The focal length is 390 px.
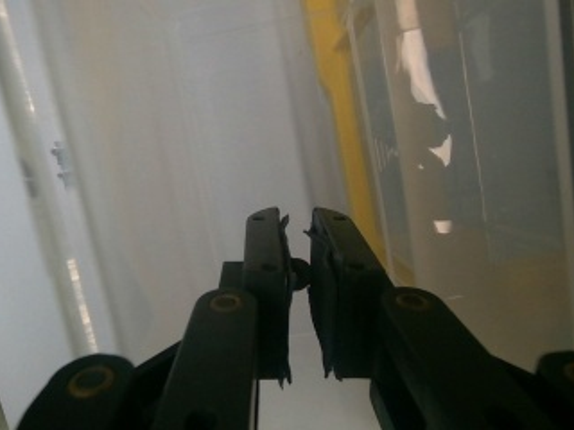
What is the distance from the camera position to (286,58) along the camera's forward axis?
0.23m

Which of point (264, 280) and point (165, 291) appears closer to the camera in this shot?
point (264, 280)

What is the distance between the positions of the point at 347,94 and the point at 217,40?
3.32 inches

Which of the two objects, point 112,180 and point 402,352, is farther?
point 112,180

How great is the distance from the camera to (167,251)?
24.8 centimetres

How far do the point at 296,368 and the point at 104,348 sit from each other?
13.1 centimetres

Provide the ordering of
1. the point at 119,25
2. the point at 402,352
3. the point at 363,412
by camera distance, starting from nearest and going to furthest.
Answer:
the point at 402,352 → the point at 119,25 → the point at 363,412

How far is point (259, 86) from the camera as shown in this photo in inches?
9.33

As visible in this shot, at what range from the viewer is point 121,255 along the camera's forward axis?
247 mm

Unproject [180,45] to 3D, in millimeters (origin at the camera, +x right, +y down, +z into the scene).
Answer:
(-65, -102, 231)

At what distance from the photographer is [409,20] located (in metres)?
0.23

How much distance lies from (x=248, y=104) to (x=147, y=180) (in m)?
0.08

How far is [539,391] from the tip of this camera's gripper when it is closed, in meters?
0.07

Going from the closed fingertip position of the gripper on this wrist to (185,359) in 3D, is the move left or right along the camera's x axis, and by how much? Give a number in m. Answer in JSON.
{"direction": "left", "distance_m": 0.016}

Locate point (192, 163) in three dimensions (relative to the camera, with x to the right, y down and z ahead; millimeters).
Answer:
(-59, -32, 241)

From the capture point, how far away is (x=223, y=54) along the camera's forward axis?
0.23 m

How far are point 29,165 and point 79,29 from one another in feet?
0.30

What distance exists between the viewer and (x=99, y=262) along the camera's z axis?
0.809ft

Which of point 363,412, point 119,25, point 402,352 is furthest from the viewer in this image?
point 363,412

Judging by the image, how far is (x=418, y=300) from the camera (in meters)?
0.07

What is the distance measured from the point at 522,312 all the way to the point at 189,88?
0.817 ft

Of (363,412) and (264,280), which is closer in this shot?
(264,280)

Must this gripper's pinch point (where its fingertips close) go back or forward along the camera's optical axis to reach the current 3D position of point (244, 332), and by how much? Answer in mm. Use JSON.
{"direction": "back", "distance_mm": 49}

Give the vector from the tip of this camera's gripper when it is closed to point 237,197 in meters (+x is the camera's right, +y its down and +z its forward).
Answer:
(-0.033, -0.019, 0.133)

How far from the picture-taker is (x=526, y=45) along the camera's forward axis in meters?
0.23

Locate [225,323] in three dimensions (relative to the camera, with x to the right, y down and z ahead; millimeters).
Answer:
(-11, 19, 66)

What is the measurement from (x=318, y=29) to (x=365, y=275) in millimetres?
197
